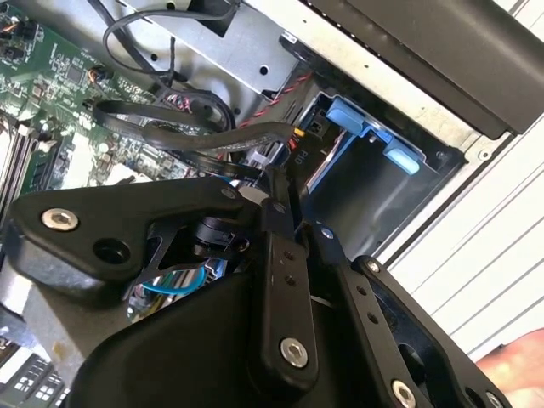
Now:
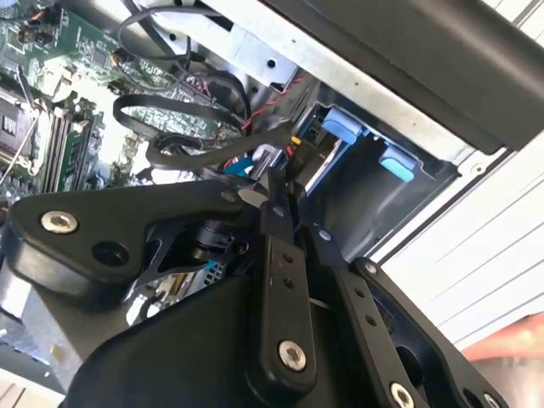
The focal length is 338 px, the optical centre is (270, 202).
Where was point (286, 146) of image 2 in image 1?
[288, 139]
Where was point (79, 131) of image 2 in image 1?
[45, 150]
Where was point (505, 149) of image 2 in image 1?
[509, 133]
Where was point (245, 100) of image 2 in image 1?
[229, 117]
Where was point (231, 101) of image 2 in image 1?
[213, 121]
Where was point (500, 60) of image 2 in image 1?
[501, 44]
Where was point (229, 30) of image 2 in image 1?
[221, 36]
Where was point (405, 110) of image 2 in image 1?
[413, 93]
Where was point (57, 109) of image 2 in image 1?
[22, 127]
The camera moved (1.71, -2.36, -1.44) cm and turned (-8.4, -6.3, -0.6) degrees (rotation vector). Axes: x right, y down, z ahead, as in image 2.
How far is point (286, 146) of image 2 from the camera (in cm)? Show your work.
In image 1: (288, 139)
Lens distortion: small
Corrected for the turn = (288, 139) rotated by (8.4, 6.3, 0.6) degrees = (328, 85)
Shift in y = 85 − 146 = -61 px
Pixels from centre = 85 − 202 = -117 px
Depth = (focal length × move down − pixels from centre × move ahead) ÷ shift = (338 × (-2.36) − (-117) × (-1.44)) ÷ (-61) = (-797.68 − 168.48) ÷ (-61) = -966.16 ÷ (-61) = 15.8 cm
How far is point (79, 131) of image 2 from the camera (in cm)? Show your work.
In image 1: (45, 150)
Lens distortion: small
Corrected for the turn = (45, 150) rotated by (8.4, 6.3, 0.6) degrees = (90, 101)
Shift in y = 101 − 131 = -30 px
Pixels from centre = 101 − 202 = -101 px
Depth = (focal length × move down − pixels from centre × move ahead) ÷ shift = (338 × (-2.36) − (-101) × (-1.44)) ÷ (-30) = (-797.68 − 145.44) ÷ (-30) = -943.12 ÷ (-30) = 31.4 cm
